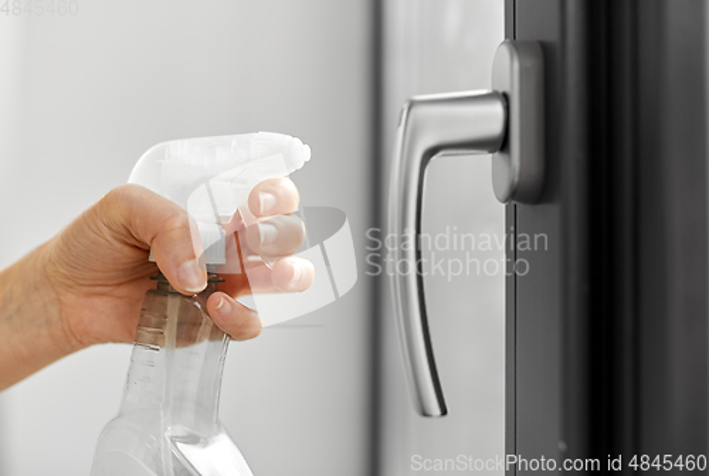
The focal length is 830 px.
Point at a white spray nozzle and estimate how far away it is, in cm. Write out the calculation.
Pixel: (217, 177)
Opposite edges: (129, 182), (309, 153)
Span in the image = √((309 - 129)² + (182 - 153)²) = 182 px
Actual span ≈ 9.0 cm
Depth = focal length × actual span / span in the image = 830 × 9.0 / 182 = 41.0 cm
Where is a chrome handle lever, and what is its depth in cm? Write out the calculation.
Pixel: (474, 135)
Opposite edges: (414, 401), (508, 41)
Span in the image = √((508 - 414)² + (401 - 41)²) = 372 px
Actual span ≈ 14.6 cm
Depth = focal length × actual span / span in the image = 830 × 14.6 / 372 = 32.6 cm
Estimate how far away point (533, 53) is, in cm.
32.4
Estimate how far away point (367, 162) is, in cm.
53.0
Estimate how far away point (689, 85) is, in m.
0.290
